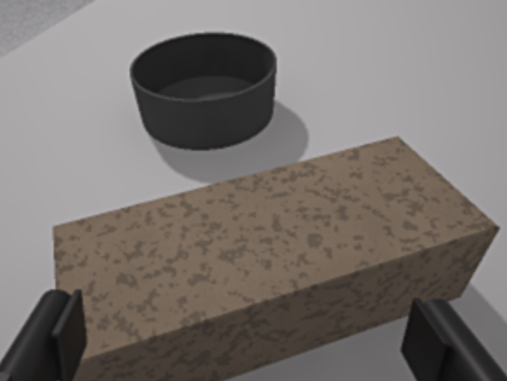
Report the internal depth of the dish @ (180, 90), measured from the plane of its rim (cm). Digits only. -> 3
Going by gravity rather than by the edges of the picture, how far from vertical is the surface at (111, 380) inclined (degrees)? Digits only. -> 0
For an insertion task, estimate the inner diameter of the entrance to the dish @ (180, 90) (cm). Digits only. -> 10
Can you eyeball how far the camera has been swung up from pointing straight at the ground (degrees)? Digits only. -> 47
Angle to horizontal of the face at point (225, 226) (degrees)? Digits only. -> 0
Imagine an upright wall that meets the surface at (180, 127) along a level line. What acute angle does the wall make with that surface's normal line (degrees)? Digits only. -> 87
